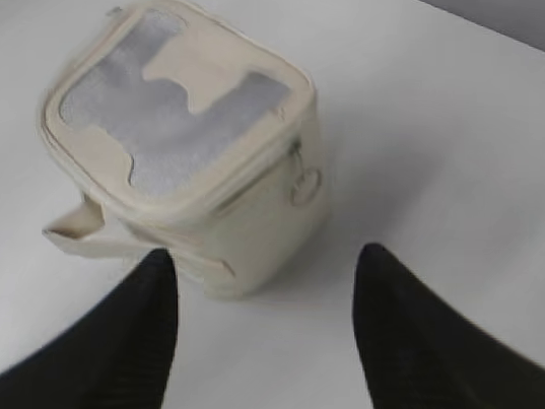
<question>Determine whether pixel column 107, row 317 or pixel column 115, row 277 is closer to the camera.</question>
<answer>Pixel column 107, row 317.</answer>
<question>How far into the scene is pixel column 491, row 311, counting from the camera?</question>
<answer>About 330 mm.</answer>
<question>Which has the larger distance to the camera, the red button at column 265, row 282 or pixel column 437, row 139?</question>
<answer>I don't see the red button anywhere in the frame.</answer>
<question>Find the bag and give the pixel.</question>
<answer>column 187, row 141</answer>
